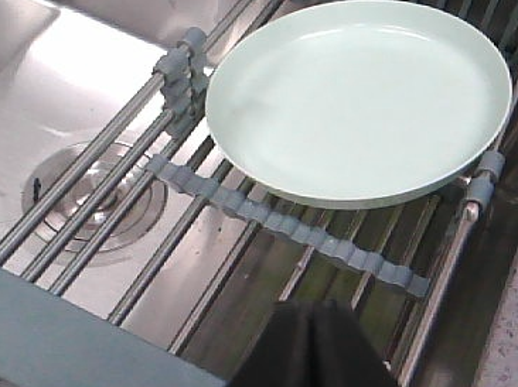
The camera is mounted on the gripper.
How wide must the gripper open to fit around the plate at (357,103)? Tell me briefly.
To fit around the plate at (357,103), the fingers should spread 17.1cm.

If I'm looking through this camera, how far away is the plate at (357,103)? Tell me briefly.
The distance between the lens and the plate at (357,103) is 43.2cm.

